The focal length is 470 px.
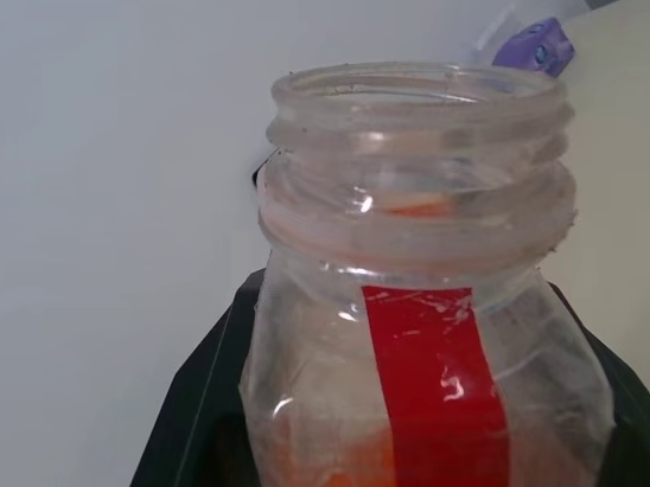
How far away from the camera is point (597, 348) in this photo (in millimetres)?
74

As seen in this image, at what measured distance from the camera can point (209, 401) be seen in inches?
2.55

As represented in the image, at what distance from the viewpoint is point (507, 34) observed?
61.6 centimetres

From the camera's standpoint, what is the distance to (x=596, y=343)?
0.075 m

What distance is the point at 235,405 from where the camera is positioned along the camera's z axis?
0.064 metres
